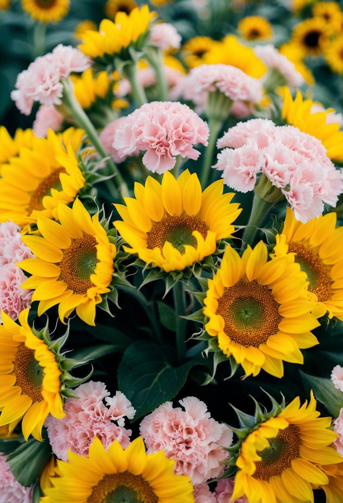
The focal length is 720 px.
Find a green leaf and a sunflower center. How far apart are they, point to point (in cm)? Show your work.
Green leaf: pixel (149, 375), depth ≈ 56.0 cm
Sunflower center: pixel (249, 313), depth ≈ 52.1 cm
Difference across the image ≈ 8.9 cm
Depth difference = 56.0 - 52.1 = 3.9 cm
Straight-line distance = √(difference across the image² + depth difference²) = √(8.9² + 3.9²) = 9.7 cm
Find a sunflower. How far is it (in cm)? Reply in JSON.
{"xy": [260, 310], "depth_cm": 52.6}
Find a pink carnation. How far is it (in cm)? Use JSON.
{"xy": [281, 165], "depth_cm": 50.1}
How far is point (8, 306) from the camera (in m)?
0.546
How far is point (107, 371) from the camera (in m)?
0.597
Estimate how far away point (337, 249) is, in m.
0.552
